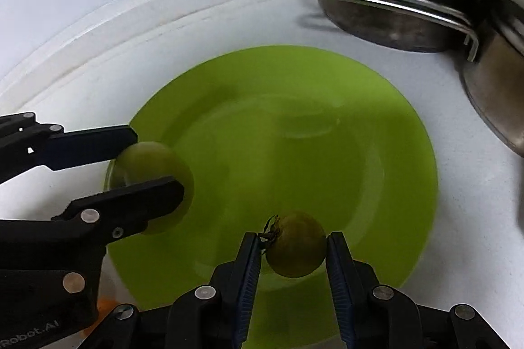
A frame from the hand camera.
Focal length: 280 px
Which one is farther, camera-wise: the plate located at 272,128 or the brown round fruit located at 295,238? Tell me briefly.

The farther one is the plate.

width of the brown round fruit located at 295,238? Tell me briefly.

Around 25 mm, I'd say.

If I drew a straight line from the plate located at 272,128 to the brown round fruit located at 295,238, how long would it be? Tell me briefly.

Straight line: 102 mm.

